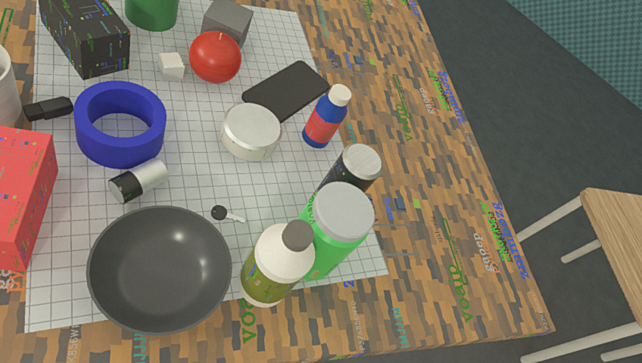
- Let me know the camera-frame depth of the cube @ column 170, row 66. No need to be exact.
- Approx. 64 cm.
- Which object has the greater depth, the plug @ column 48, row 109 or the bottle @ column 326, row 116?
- The bottle.
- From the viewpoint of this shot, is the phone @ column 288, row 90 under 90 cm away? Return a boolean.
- True
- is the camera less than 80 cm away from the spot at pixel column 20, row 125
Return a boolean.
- True
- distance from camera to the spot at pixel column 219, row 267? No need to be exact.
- Approx. 51 cm.
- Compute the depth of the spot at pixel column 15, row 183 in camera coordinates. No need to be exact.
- Approx. 43 cm.
